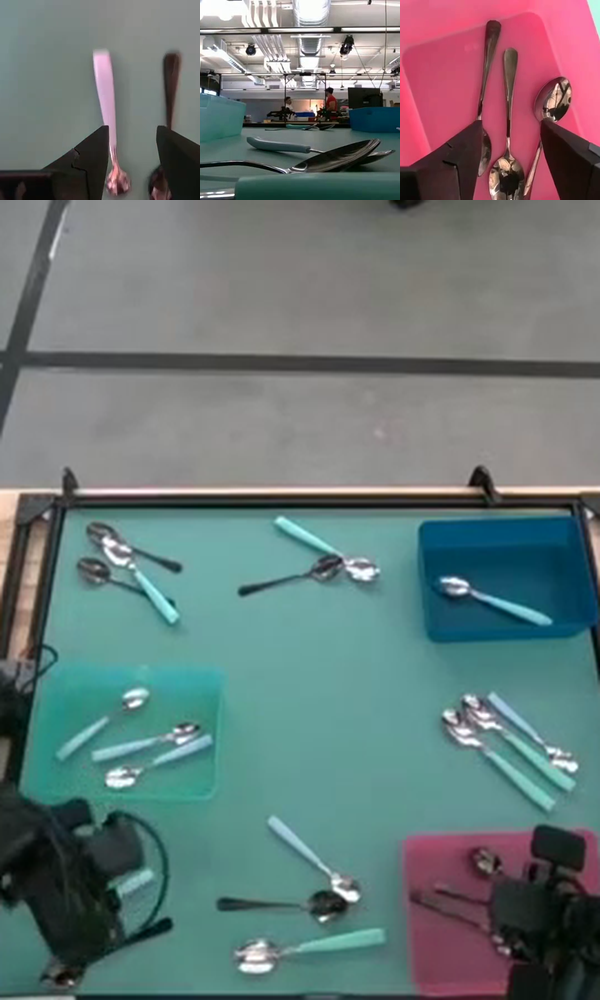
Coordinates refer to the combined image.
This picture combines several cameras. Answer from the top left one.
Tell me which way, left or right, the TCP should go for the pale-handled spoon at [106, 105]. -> left
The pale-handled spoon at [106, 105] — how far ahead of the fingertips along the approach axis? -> approximately 0.056 meters
